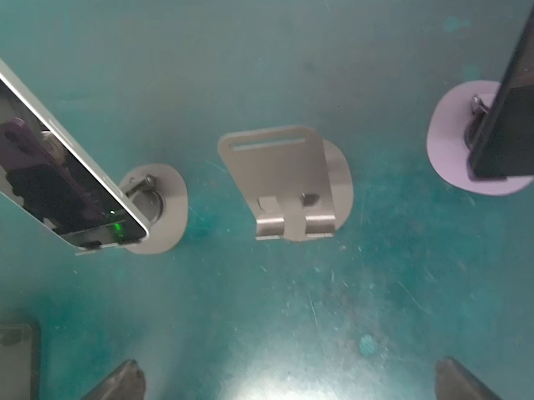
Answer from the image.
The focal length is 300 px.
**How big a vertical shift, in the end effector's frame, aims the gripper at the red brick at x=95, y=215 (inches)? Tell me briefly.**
No red brick in view, so I can't say.

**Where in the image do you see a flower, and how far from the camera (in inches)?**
The camera can't see the flower from here.

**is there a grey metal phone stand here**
yes

